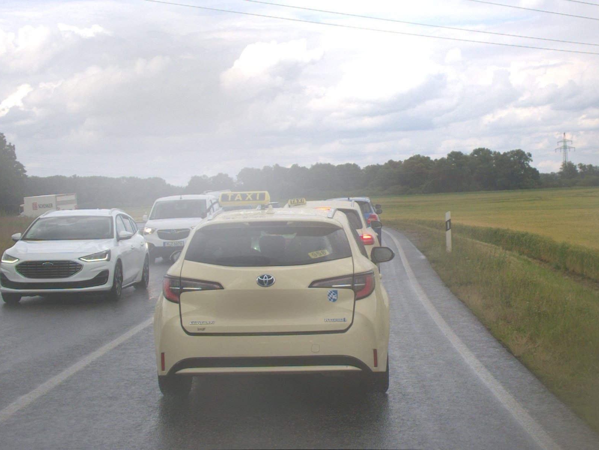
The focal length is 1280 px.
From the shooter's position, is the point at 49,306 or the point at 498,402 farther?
the point at 49,306

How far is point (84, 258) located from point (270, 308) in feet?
37.6

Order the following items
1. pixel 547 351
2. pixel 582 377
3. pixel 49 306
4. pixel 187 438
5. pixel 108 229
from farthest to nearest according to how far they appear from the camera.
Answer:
pixel 108 229 > pixel 49 306 > pixel 547 351 > pixel 582 377 > pixel 187 438

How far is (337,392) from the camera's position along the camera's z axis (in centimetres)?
979

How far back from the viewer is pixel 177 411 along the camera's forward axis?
9.22m

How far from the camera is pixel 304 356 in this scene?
8.72m

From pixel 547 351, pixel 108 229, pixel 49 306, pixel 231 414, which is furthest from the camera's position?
pixel 108 229

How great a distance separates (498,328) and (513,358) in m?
2.37

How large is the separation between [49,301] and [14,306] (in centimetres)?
80

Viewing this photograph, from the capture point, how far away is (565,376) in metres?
10.6

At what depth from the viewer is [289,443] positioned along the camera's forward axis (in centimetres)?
815

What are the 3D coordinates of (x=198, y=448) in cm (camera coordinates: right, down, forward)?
(-64, 139, 807)

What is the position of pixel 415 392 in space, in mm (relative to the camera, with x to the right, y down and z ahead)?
(831, 1186, 9156)

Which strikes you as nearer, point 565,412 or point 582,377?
point 565,412

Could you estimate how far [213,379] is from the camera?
8758 mm

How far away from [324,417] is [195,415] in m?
0.91

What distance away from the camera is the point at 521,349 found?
12.6 meters

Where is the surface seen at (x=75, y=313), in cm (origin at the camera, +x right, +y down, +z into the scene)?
(-310, 122, 1777)

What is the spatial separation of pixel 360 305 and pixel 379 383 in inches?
23.4

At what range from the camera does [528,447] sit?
312 inches

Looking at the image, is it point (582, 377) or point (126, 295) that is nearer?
point (582, 377)

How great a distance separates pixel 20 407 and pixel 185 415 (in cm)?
146

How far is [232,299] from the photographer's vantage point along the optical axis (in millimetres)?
8791
